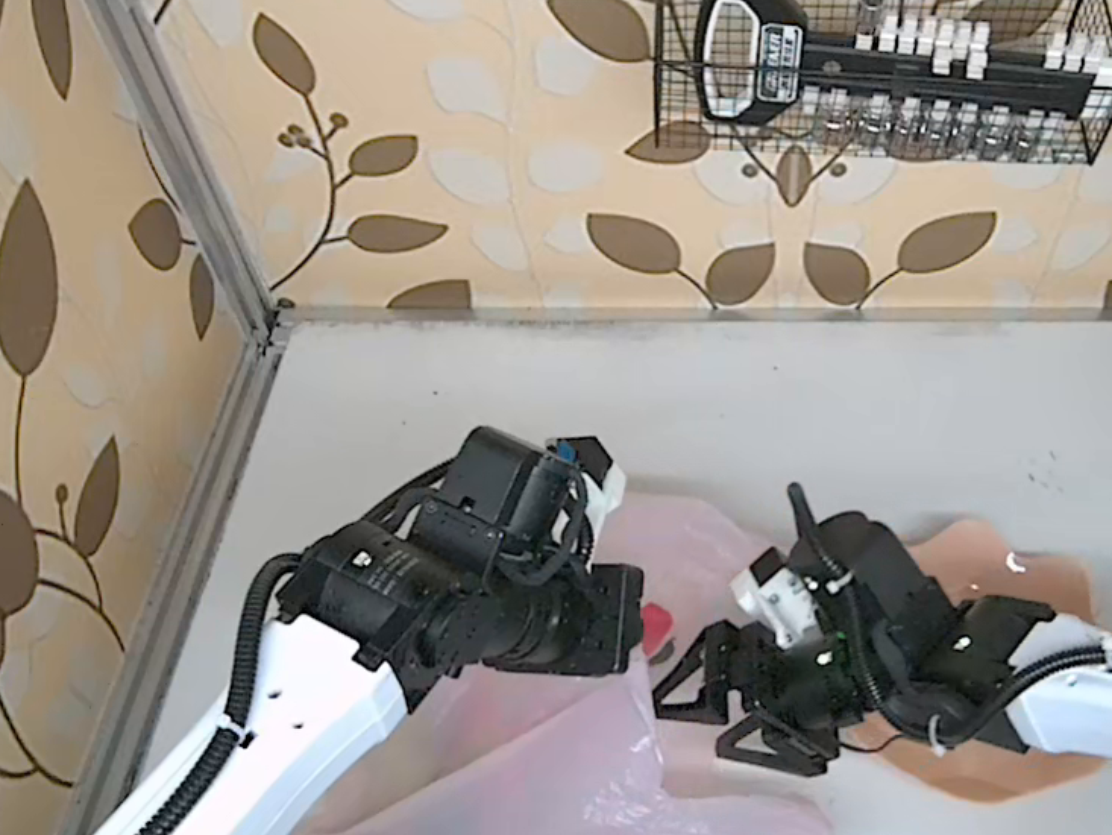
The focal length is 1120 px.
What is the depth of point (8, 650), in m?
0.856
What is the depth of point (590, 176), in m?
1.116
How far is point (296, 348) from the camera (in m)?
1.213
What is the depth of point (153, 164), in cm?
107.2
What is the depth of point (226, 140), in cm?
109.5
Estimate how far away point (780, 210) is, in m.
1.156
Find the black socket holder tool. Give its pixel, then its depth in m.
(757, 53), 0.852 m
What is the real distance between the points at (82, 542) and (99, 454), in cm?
8.1
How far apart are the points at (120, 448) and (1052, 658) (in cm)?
84.5
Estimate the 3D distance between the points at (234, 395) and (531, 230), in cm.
38.0
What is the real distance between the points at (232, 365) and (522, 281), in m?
0.340
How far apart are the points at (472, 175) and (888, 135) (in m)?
0.445
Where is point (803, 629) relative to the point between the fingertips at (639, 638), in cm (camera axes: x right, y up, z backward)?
11.4, 0.2, -2.2
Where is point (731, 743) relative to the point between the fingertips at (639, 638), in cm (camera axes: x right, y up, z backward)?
6.4, -8.9, -6.1
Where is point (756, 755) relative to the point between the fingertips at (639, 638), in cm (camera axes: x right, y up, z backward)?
8.1, -9.2, -4.1
